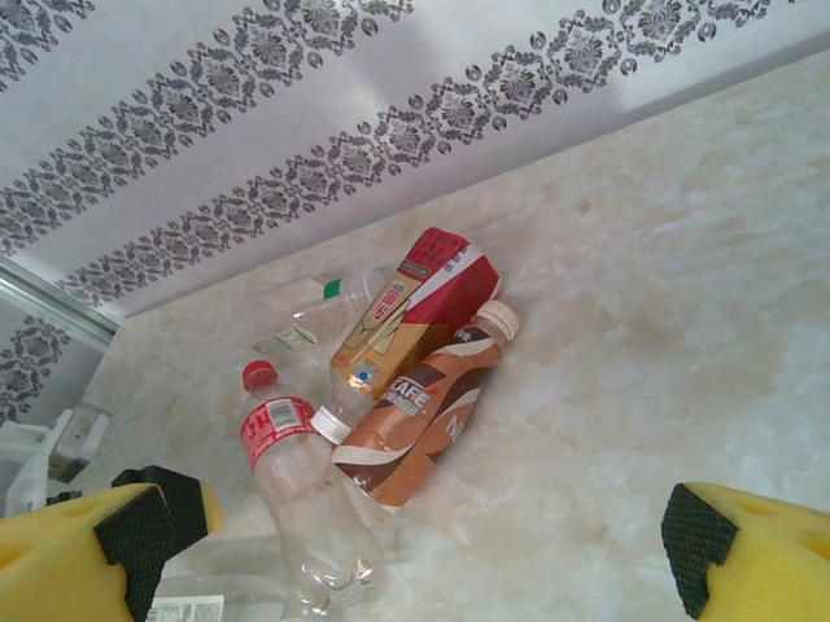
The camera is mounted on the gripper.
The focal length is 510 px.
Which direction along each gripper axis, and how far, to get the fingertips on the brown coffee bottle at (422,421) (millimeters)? right 5; down 131; forward 197
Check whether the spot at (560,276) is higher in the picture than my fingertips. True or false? True.
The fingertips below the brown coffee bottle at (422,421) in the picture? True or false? True.
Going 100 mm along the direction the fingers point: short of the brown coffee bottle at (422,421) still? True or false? True.
